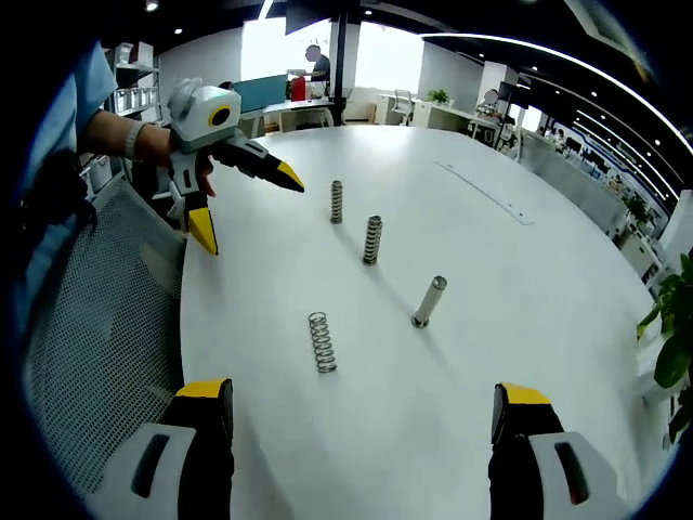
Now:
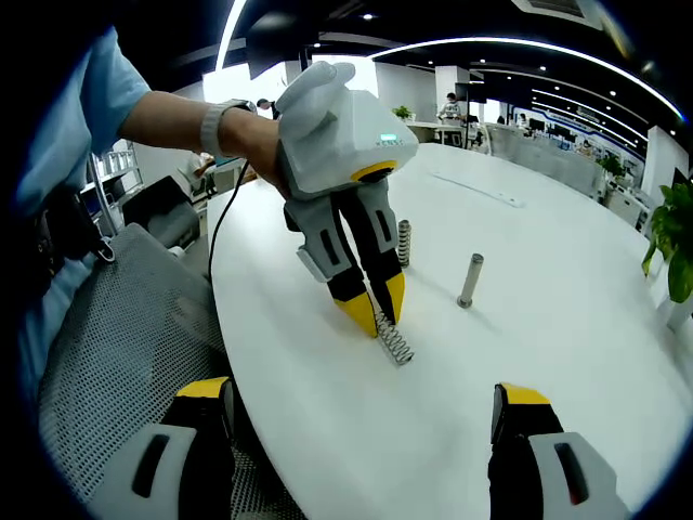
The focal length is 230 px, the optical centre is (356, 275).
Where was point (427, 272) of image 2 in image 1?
[388, 277]
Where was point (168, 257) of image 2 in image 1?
[146, 212]
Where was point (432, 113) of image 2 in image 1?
[471, 104]
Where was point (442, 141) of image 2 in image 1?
[473, 134]
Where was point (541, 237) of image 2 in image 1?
[539, 267]
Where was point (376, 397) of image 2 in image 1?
[290, 396]
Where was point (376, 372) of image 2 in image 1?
[298, 371]
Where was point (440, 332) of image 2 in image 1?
[379, 347]
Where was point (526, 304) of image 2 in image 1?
[491, 342]
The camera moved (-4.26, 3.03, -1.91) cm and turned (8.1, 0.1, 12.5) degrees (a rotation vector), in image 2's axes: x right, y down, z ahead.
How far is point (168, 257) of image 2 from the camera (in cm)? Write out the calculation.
Match in image 1: (146, 212)
Lens distortion: too large to triangulate
Estimated depth ~ 24.0 cm
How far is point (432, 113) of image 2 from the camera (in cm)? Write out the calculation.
Match in image 1: (471, 104)
Lens distortion: too large to triangulate
Estimated depth ~ 402.5 cm
